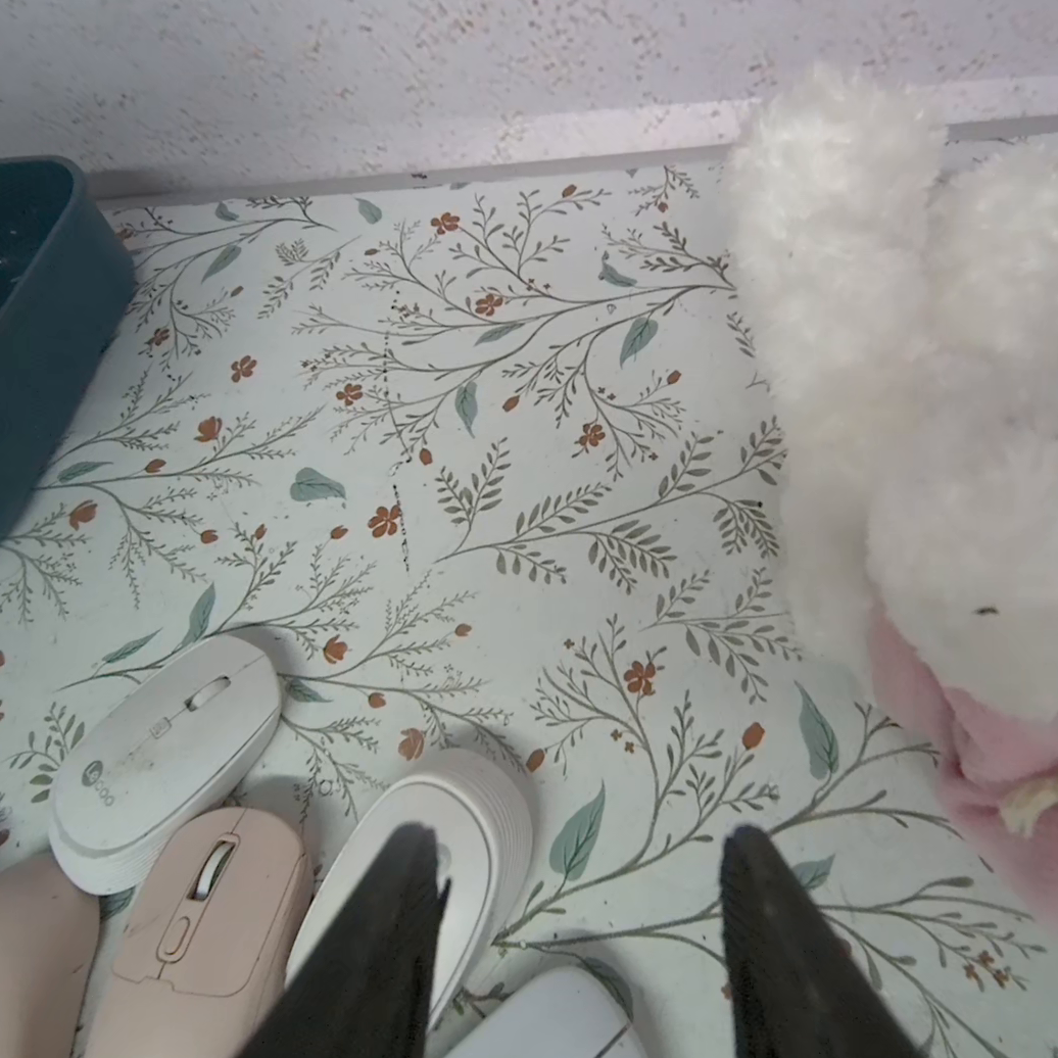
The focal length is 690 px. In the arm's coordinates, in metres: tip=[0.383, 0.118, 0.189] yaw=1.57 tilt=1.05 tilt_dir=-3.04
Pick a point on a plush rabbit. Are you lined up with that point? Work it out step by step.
Plush rabbit: at (1006, 538)
Where the gripper would land if lowered straight down: (667, 924)
Gap right in the image ~ 0.076 m
Gap up in the image ~ 0.051 m
Image right, in the arm's axes = (cos(yaw), sin(yaw)) = (cos(1.57), sin(1.57)) = (0.001, 1.000)
Image up, in the arm's axes = (-sin(yaw), cos(yaw)) = (-1.000, 0.001)
Move = gap right * image right + gap up * image up = 0.076 * (0.001, 1.000) + 0.051 * (-1.000, 0.001) = (-0.051, 0.076) m
New position = tip + move = (0.383, 0.118) + (-0.051, 0.076) = (0.332, 0.194) m
Length of the move = sqrt((-0.051)**2 + 0.076**2) = 0.092 m
Lined up (within 0.02 m)? 0.092 >= 0.02, so no
